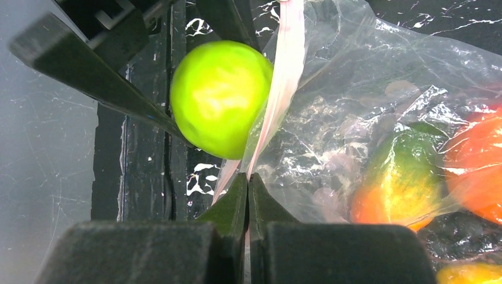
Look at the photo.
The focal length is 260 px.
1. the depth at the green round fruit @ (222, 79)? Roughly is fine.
The green round fruit @ (222, 79) sits about 15 cm away.
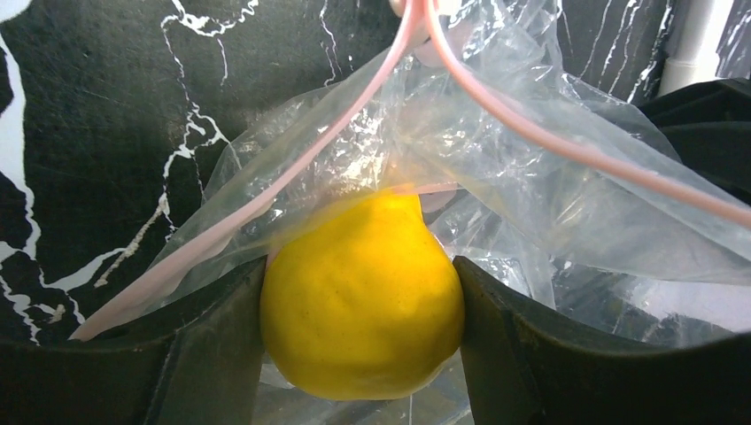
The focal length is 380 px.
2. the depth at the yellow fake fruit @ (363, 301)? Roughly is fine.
The yellow fake fruit @ (363, 301) sits about 11 cm away.
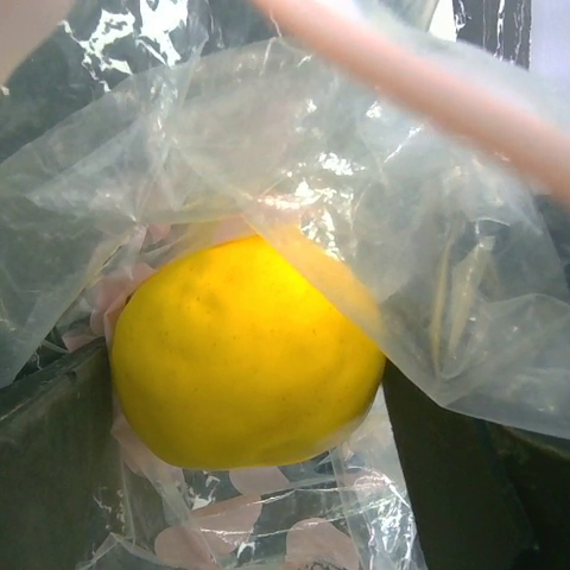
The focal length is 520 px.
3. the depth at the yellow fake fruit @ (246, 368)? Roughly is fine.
The yellow fake fruit @ (246, 368) sits about 11 cm away.
